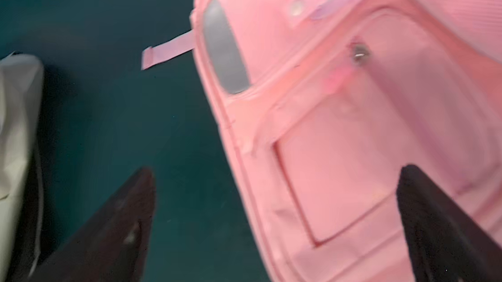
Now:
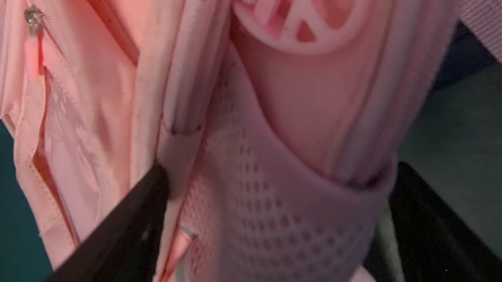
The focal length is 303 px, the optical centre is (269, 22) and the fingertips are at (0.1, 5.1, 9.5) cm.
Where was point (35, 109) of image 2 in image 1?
[301, 106]
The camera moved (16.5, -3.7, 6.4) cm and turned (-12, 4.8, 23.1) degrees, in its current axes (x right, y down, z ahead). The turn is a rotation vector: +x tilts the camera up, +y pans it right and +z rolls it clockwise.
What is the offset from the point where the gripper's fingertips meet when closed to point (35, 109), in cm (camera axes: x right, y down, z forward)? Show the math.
In image 1: (301, 106)
Lens distortion: small
With the camera's turn undone = (301, 106) rotated by (12, -4.8, -23.1) degrees = (292, 28)
Parallax in x = 292 - 35 = 257 px
Pixels from centre = 292 - 269 = 23 px
Depth = (focal length × move right - pixels from centre × move ahead) / parallax = (303 × 16.5 - 23 × 6.4) / 257 = (4999.5 - 147.2) / 257 = 4852.3 / 257 = 18.9 cm
Right of the camera ≈ -14.7 cm
Down from the camera ≈ 5.1 cm
Offset = (right, down, depth) - fingertips = (-14.7, 5.1, 18.9) - (0.1, 5.1, 9.5) = (-14.8, 0.0, 9.4) cm
If I closed now, would that point be between the fingertips? no
